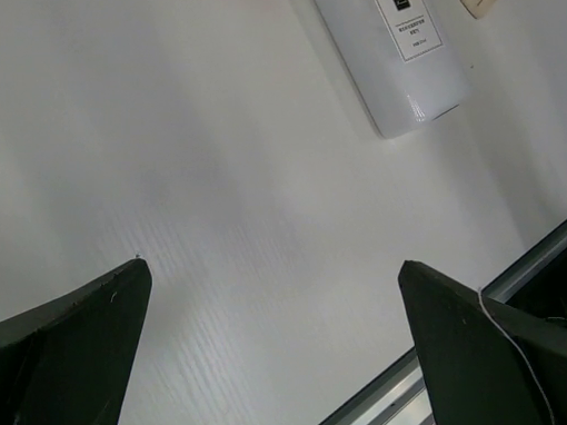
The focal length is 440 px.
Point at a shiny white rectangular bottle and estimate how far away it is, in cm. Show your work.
Pixel: (371, 0)
Edge pixels: (339, 47), (427, 5)
Span in the image = sqrt((427 - 339)**2 + (47 - 5)**2) = 98 px
Actual span ~ 7.4 cm
Distance from the camera = focal length * actual span / span in the image = 440 * 7.4 / 98 = 33.2 cm
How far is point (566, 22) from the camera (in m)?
0.509
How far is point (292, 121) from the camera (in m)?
0.322
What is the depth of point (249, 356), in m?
0.284
